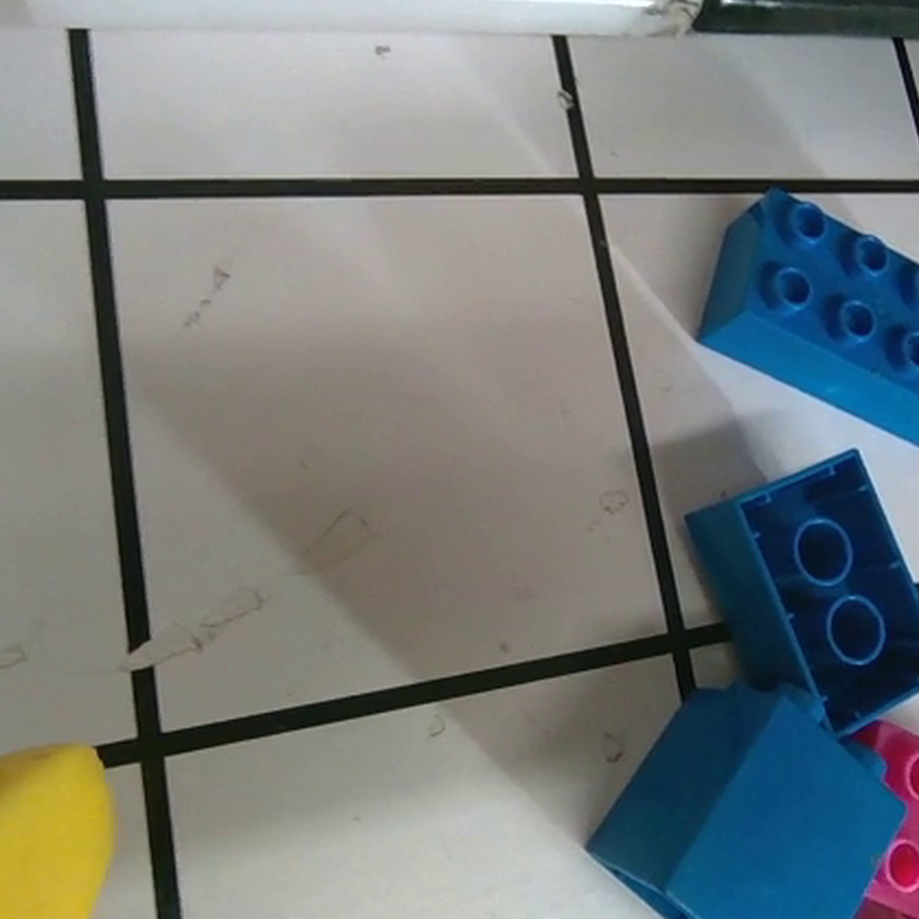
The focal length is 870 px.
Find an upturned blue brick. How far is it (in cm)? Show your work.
Pixel: (823, 588)
Opposite edges: (769, 486), (868, 720)
Apparent size = √((868 − 769)² + (720 − 486)²) = 254 px
Actual size ≈ 4.7 cm
Depth = focal length × actual size / apparent size = 870 × 4.7 / 254 = 16.1 cm
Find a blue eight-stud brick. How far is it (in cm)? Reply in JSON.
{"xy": [852, 319], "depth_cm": 18.2}
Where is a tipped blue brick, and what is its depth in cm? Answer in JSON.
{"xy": [746, 830], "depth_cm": 14.0}
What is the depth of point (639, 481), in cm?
18.1
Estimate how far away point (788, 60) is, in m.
0.22
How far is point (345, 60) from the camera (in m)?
0.18
